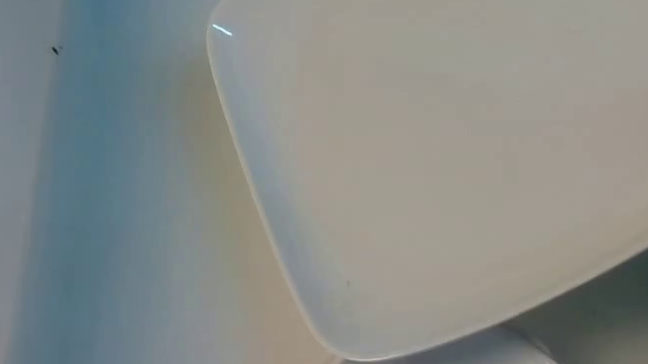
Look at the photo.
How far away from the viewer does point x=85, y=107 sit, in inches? approx. 20.0in
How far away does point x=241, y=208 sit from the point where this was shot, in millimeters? approx. 481mm
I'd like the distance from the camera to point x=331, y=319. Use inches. approx. 14.9in
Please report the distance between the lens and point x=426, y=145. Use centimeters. approx. 38.6cm
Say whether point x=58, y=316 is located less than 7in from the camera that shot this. no
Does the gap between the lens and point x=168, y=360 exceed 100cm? no
